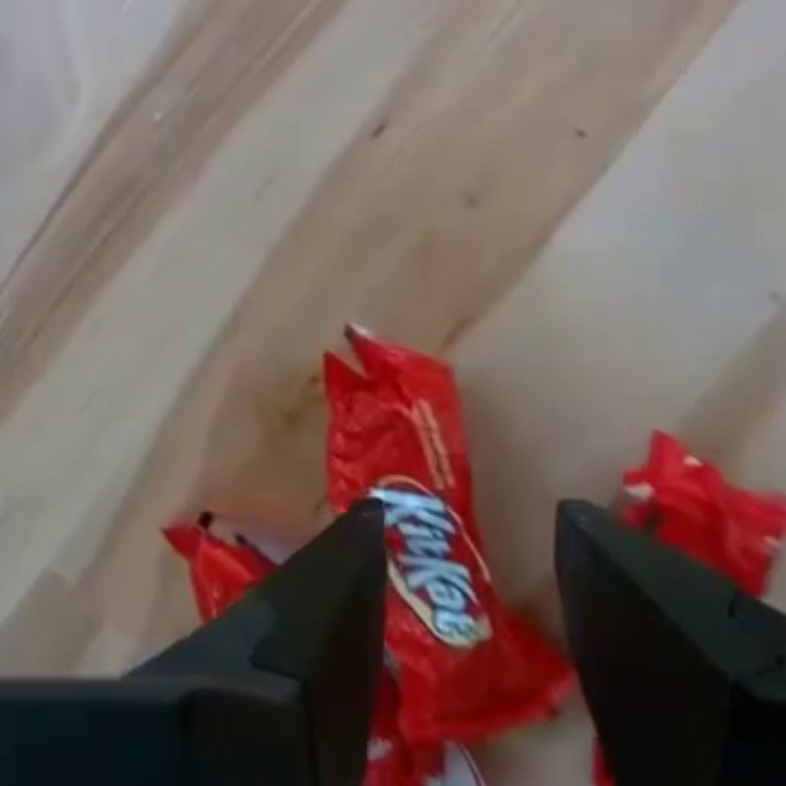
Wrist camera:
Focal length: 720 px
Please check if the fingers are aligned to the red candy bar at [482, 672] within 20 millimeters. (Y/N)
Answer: N
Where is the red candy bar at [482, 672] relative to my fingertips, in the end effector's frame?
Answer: right 4 millimeters; down 40 millimeters; forward 15 millimeters
